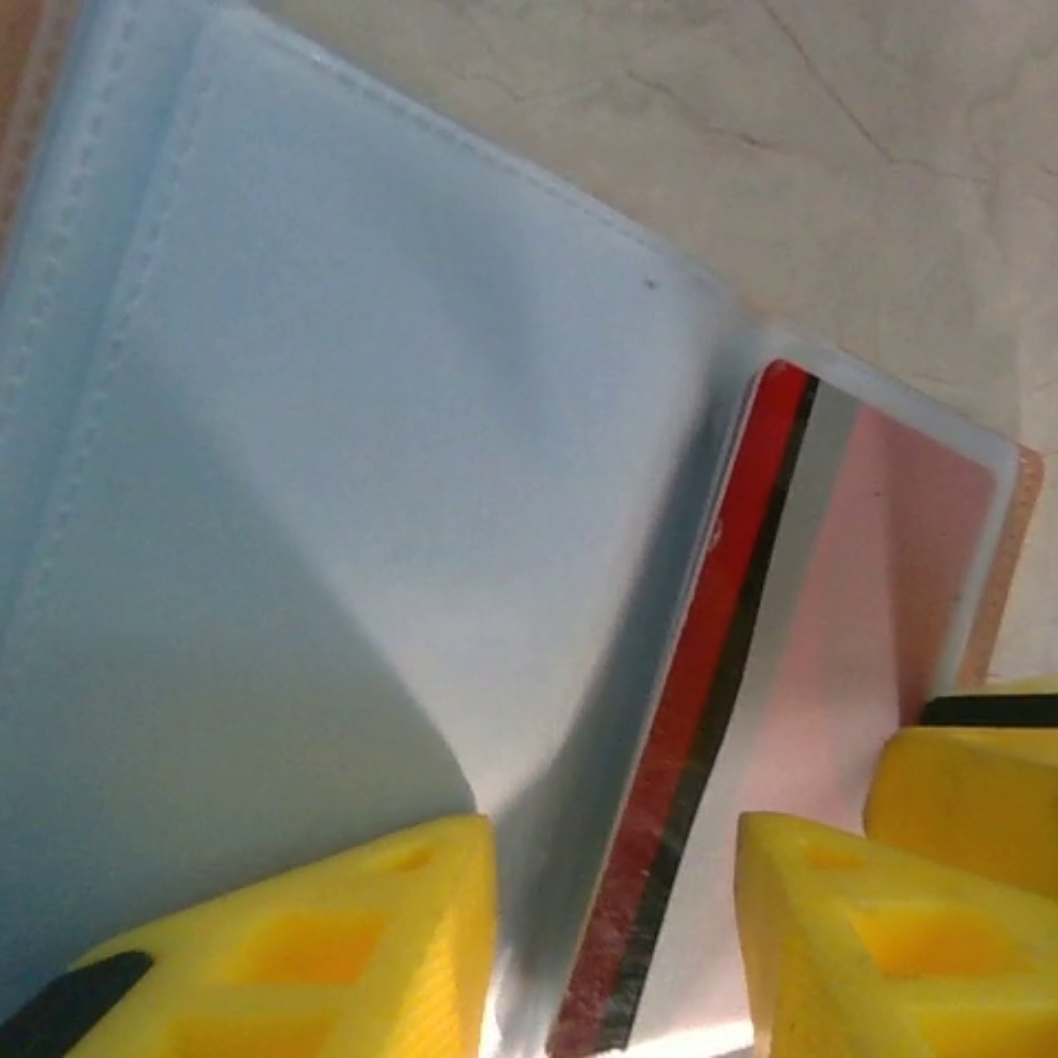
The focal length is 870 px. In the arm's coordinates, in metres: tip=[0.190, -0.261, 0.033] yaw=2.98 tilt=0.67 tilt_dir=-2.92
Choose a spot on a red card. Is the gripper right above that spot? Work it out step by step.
Red card: pixel (799, 708)
Spot straight below the gripper: (558, 815)
Offset right in the picture: about 0.034 m
Offset up in the picture: about 0.007 m
Picture right, in the arm's axes = (cos(yaw), sin(yaw)) = (cos(2.98), sin(2.98)) = (-0.987, 0.161)
Picture up, in the arm's axes = (-sin(yaw), cos(yaw)) = (-0.161, -0.987)
Move = offset right * picture right + offset up * picture up = 0.034 * (-0.987, 0.161) + 0.007 * (-0.161, -0.987) = (-0.035, -0.001) m
Target = tip + move = (0.190, -0.261) + (-0.035, -0.001) = (0.155, -0.262) m
Distance to move = sqrt((-0.035)^2 + (-0.001)^2) = 0.035 m
Lined up (within 0.02 m)? 0.035 >= 0.02, so no
